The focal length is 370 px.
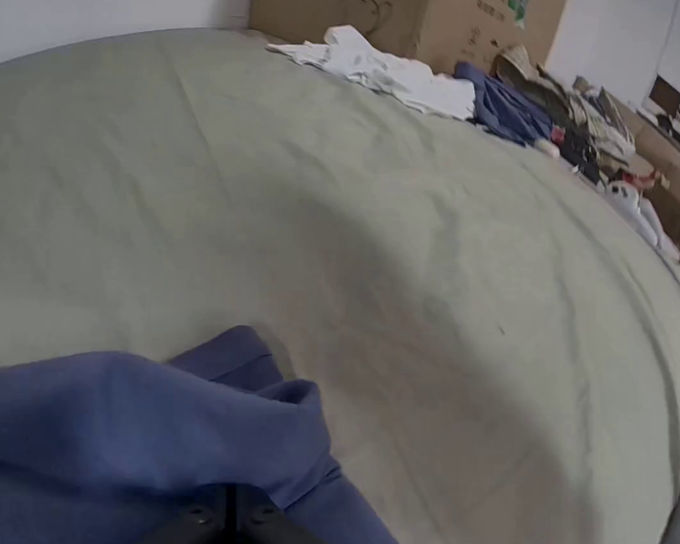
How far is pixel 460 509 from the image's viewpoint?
0.127 metres

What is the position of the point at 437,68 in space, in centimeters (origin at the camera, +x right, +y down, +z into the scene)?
(20.3, -38.1, 63.0)

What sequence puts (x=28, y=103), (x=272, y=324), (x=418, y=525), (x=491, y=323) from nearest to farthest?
(x=418, y=525), (x=272, y=324), (x=491, y=323), (x=28, y=103)

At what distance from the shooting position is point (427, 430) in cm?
14.9

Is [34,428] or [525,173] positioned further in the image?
[525,173]

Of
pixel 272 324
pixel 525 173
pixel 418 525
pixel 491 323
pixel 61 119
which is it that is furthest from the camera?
pixel 525 173

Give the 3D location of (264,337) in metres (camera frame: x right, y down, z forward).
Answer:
(-0.033, 0.029, 0.158)

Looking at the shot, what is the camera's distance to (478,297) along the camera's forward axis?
0.226 meters

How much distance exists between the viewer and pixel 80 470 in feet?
0.272

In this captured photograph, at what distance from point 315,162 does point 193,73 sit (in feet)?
0.944

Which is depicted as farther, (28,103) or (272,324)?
(28,103)

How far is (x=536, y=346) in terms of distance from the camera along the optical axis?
0.213 m

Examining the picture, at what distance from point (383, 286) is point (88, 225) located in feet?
0.572

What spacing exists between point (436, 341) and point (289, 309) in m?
0.079

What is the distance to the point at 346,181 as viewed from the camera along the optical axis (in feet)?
0.921

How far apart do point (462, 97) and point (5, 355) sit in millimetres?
645

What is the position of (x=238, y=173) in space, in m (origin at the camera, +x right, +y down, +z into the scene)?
(-0.069, -0.072, 0.252)

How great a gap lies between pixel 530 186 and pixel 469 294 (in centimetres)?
28.6

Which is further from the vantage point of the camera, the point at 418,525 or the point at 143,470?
the point at 418,525

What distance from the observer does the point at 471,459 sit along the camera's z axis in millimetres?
145

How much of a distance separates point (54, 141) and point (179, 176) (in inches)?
5.70

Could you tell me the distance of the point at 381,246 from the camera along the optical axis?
23.2 cm

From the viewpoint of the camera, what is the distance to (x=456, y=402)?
0.165m
